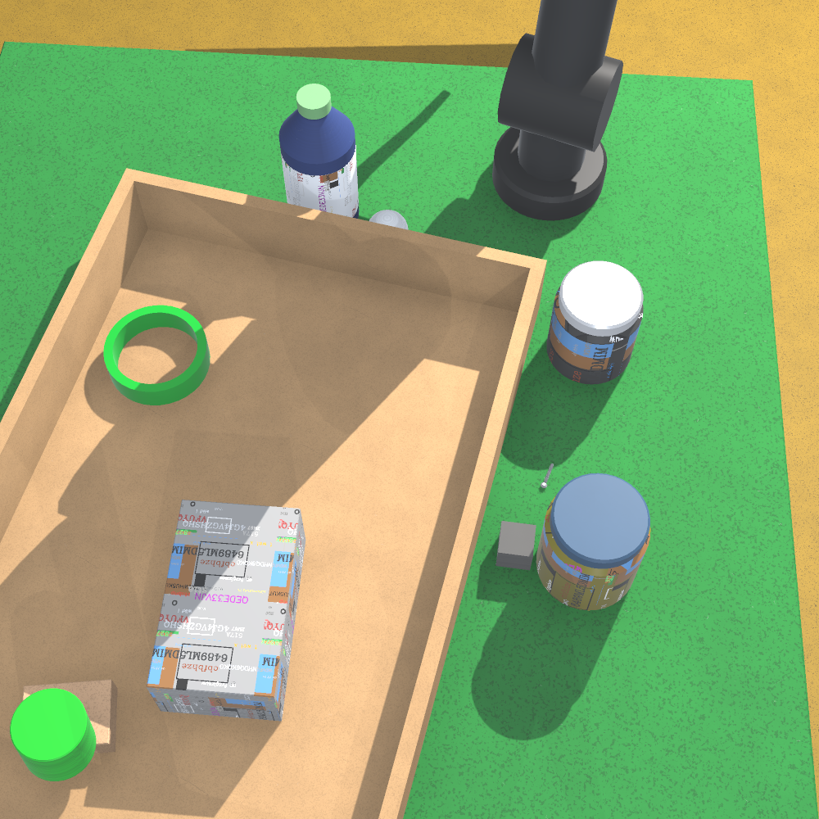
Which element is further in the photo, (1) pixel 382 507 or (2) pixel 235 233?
(2) pixel 235 233

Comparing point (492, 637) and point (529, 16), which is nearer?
point (492, 637)

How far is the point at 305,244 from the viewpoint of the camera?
1.170 meters

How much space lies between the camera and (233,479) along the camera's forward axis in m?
1.085

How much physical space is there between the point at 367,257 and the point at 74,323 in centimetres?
27.1

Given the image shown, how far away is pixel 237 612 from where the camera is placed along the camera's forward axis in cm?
95.7

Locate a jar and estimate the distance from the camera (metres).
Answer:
(595, 322), 1.057 metres

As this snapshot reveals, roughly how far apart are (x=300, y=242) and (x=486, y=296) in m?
0.180

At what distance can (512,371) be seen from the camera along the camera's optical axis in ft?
3.463

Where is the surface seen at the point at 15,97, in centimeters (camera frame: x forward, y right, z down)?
(130.7, -41.2, -32.7)

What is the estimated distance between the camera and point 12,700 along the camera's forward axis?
98.9 centimetres

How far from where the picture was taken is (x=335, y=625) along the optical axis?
1020 millimetres

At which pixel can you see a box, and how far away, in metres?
(228, 611), 0.958 metres

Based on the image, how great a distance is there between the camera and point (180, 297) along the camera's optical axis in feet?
3.869

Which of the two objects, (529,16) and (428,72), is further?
(529,16)

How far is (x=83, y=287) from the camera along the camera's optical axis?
110.1 centimetres

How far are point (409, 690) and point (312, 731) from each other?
8.3 centimetres

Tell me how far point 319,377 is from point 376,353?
58 millimetres

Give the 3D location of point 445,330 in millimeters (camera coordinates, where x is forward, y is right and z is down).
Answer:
(1162, 34, -73)
